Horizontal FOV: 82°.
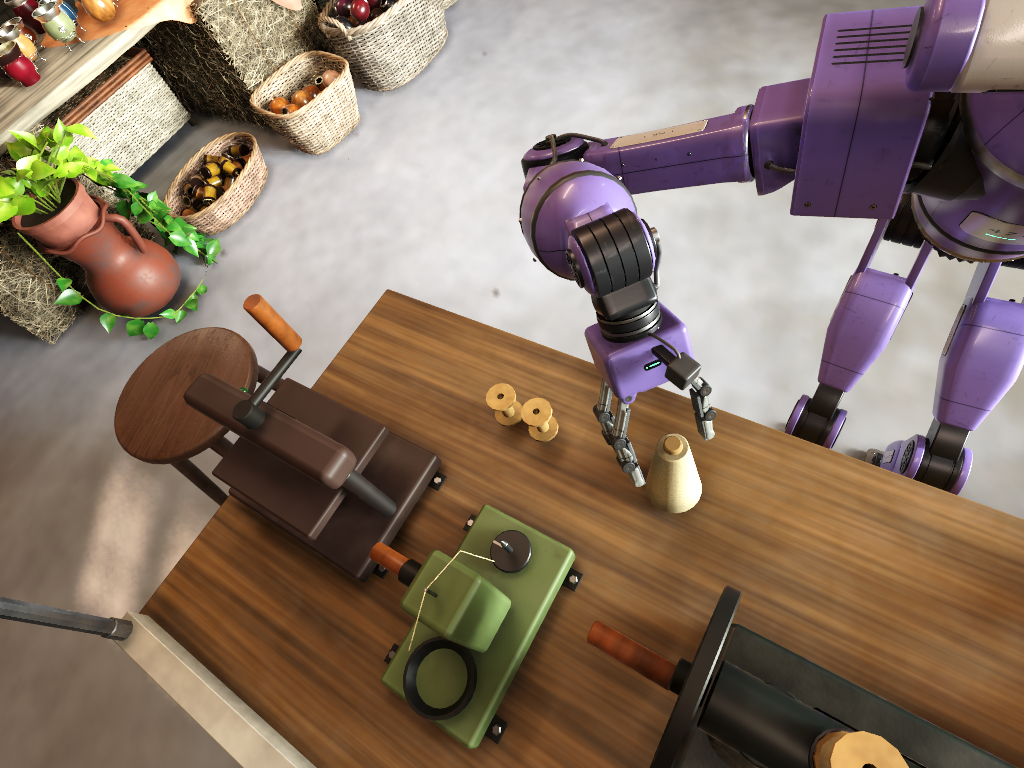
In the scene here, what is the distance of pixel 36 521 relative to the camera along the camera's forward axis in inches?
83.72

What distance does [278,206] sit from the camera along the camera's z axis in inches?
107.68

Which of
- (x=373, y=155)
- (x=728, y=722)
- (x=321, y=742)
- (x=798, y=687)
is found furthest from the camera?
(x=373, y=155)

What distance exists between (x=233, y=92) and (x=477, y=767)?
10.782 ft

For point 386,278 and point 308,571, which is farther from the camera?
point 386,278

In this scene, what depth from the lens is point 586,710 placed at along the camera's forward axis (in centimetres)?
66.9

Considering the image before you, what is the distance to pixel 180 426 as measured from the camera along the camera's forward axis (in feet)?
3.928

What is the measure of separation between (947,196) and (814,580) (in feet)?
1.496

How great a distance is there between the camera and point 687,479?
0.694m

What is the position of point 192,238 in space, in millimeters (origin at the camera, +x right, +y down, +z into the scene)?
(-1418, -646, 2607)

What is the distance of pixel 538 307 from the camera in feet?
6.810

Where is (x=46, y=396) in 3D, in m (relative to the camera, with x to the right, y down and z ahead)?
(-1.944, 0.052, 2.453)

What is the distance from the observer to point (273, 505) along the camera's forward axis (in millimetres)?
765

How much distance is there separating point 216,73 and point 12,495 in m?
2.116

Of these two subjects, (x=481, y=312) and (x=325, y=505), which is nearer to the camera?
(x=325, y=505)

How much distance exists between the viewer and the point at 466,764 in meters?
0.670

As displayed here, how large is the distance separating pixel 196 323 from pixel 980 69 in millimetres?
2621

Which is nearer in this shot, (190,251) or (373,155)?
(190,251)

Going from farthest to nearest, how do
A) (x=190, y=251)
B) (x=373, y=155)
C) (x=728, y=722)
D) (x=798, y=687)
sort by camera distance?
(x=373, y=155) → (x=190, y=251) → (x=798, y=687) → (x=728, y=722)

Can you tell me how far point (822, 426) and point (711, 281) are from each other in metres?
0.930

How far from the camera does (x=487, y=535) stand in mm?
769

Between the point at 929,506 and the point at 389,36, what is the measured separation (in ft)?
9.645

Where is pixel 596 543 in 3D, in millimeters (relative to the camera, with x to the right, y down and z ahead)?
(109, 206, 760)
